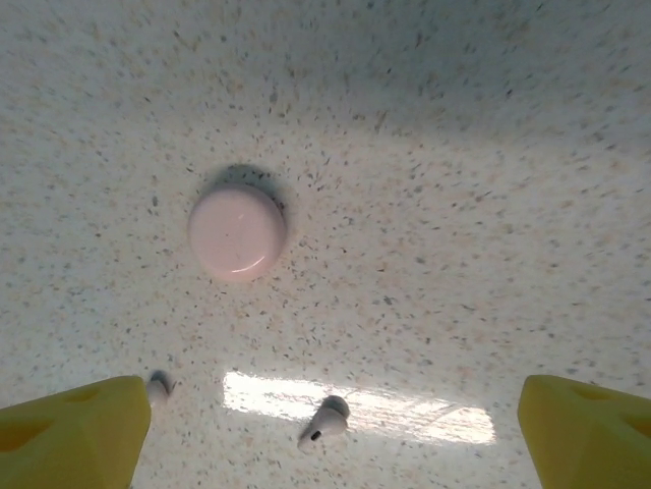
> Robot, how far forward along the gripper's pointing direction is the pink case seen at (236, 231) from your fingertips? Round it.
0.11 m.
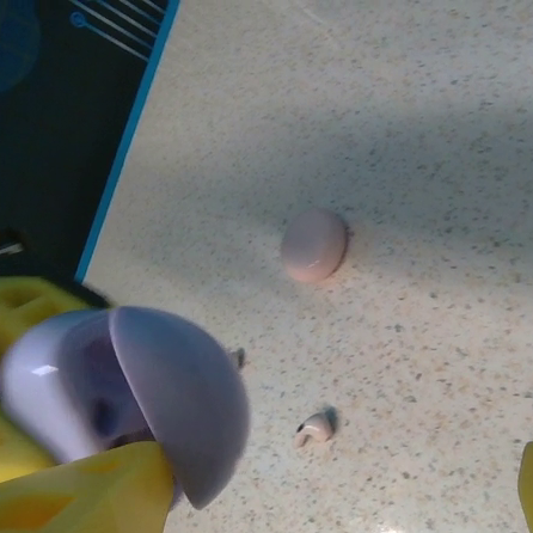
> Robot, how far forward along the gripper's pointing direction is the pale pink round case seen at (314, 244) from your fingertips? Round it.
0.20 m.
